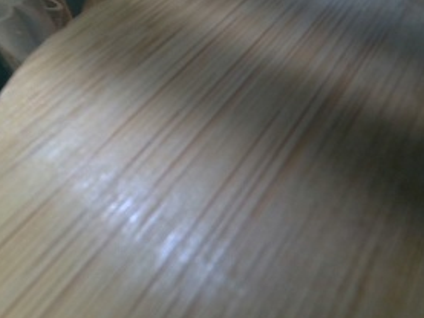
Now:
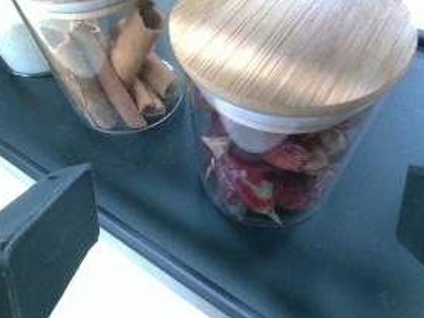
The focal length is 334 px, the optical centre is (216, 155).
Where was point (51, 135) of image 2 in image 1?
out of view
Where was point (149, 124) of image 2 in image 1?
hidden
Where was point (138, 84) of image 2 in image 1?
hidden
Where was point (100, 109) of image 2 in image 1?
hidden
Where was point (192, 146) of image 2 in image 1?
hidden
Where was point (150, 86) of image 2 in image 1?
hidden
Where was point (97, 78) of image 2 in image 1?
hidden
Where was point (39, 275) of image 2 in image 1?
on the gripper
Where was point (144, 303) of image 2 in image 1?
out of view
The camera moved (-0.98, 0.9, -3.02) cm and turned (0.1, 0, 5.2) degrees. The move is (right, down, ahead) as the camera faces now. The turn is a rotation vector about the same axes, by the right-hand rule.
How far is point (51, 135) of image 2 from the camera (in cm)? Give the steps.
Same point in image 1: out of view, so can't triangulate
Depth by eye ≈ 18.1 cm
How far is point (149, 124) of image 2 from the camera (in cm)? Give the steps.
Same point in image 1: hidden, so can't triangulate
Depth by eye ≈ 17.9 cm
